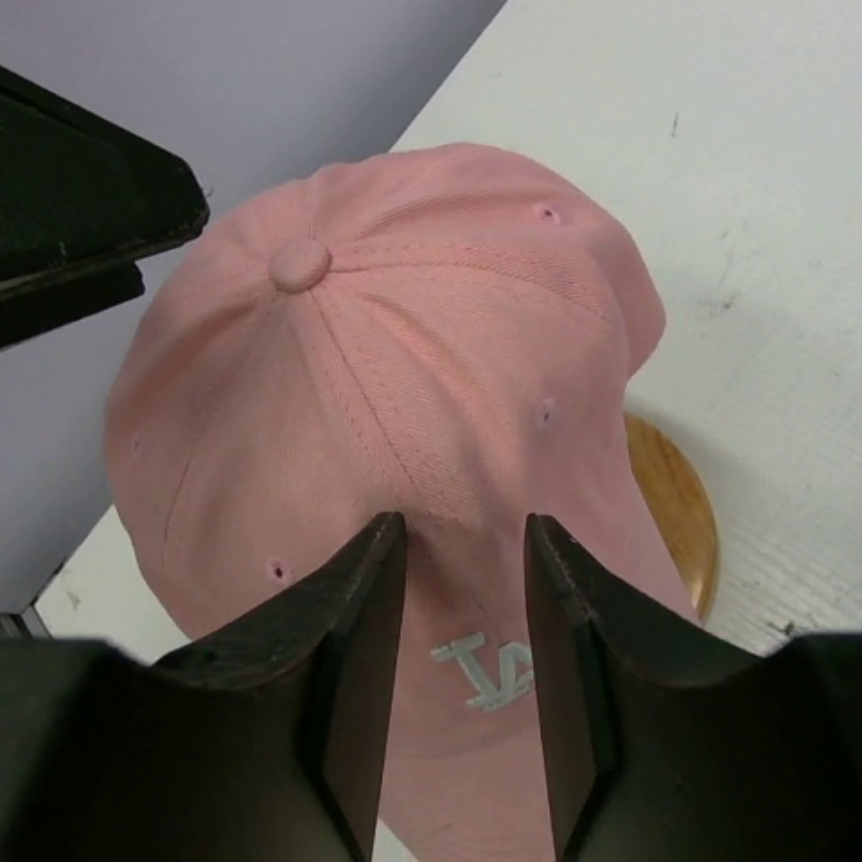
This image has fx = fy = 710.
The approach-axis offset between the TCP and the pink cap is 0.032 metres.
